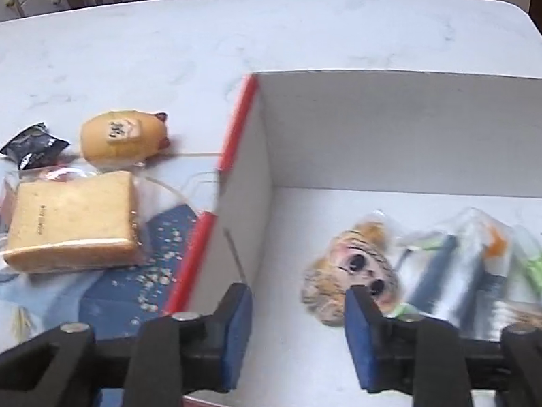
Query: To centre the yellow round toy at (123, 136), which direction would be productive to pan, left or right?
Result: left
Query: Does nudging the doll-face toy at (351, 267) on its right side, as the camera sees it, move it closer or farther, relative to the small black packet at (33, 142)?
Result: closer
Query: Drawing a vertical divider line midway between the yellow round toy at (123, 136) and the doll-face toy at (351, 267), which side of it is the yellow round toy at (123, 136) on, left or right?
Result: left
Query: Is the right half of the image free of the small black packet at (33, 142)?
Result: yes
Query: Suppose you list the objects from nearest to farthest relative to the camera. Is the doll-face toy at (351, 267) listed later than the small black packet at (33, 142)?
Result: no
